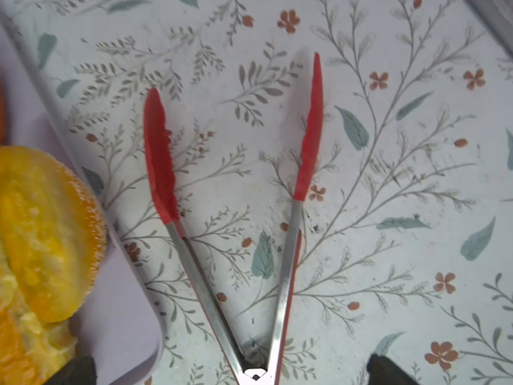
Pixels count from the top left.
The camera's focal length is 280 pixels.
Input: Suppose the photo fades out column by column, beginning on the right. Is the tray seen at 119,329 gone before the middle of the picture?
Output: No.
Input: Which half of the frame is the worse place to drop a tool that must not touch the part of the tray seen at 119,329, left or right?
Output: Left.
